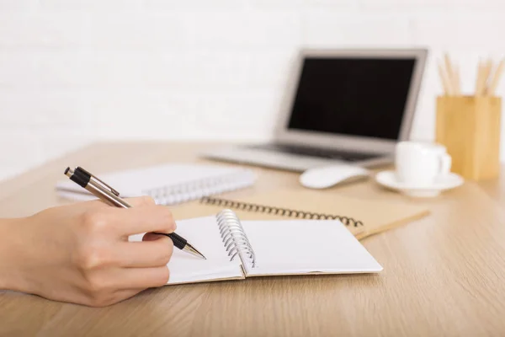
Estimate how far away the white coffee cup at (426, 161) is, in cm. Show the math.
Endpoints: (394, 163), (451, 163)
Actual span: about 9.6 cm
Span in the image = 451 - 394 = 57 px
Focal length: about 590 px
Distance = focal length * actual span / span in the image = 590 * 9.6 / 57 = 99.4 cm
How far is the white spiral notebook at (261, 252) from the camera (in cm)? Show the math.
Endpoints: (168, 277), (381, 266)
Actual span: about 23.8 cm
Span in the image = sqrt((381 - 168)^2 + (277 - 266)^2) = 213 px
Distance = focal length * actual span / span in the image = 590 * 23.8 / 213 = 65.9 cm
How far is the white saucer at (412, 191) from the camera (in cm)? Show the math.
Endpoints: (374, 179), (464, 182)
Actual span: about 15.1 cm
Span in the image = sqrt((464 - 374)^2 + (182 - 179)^2) = 90 px
Distance = focal length * actual span / span in the image = 590 * 15.1 / 90 = 99.0 cm
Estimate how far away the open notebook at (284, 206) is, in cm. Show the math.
Endpoints: (172, 208), (428, 213)
Actual span: about 37.3 cm
Span in the image = sqrt((428 - 172)^2 + (213 - 208)^2) = 256 px
Distance = focal length * actual span / span in the image = 590 * 37.3 / 256 = 86.0 cm
